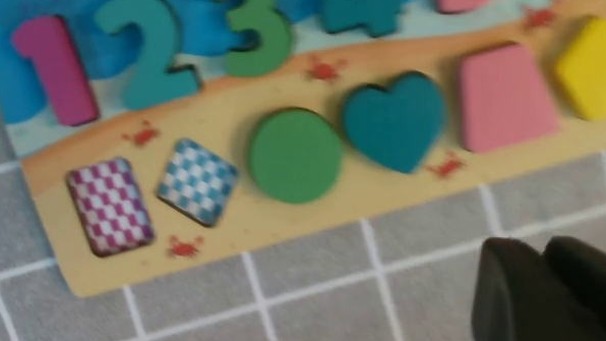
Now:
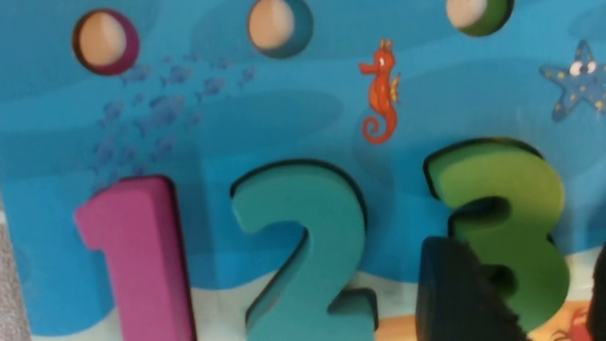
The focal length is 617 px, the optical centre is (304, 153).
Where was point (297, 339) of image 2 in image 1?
[151, 93]
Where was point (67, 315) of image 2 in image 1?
[23, 108]
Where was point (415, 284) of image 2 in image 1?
[215, 55]
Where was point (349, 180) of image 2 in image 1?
out of view
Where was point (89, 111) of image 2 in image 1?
out of view
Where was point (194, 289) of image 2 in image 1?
[92, 81]
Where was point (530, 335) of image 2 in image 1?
[288, 74]
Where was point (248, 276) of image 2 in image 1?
[119, 67]
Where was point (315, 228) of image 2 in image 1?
[145, 25]
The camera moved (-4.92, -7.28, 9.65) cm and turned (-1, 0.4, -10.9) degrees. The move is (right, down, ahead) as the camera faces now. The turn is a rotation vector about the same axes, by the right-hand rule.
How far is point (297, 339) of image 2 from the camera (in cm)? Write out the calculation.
Same point in image 1: (151, 93)
Lens distortion: small
Without the rotation = (151, 93) rotated by (1, -0.4, 10.9) degrees = (161, 54)
Disparity in y = 54 - 339 = -285 px
Pixels from centre = 54 - 153 = -99 px
Depth = (focal length · move down - pixels from centre · move ahead) / disparity = (617 · (-7.28) - (-99) · 9.65) / (-285) = (-4491.76 - (-955.35)) / (-285) = -3536.41 / (-285) = 12.4 cm
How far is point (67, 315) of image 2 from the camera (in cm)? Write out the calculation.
Same point in image 1: (23, 108)
Lens distortion: small
Without the rotation = (23, 108) rotated by (1, -0.4, 10.9) degrees = (32, 44)
Disparity in y = 44 - 315 = -271 px
Pixels from centre = 44 - 153 = -109 px
Depth = (focal length · move down - pixels from centre · move ahead) / disparity = (617 · (-7.28) - (-109) · 9.65) / (-271) = (-4491.76 - (-1051.85)) / (-271) = -3439.91 / (-271) = 12.7 cm
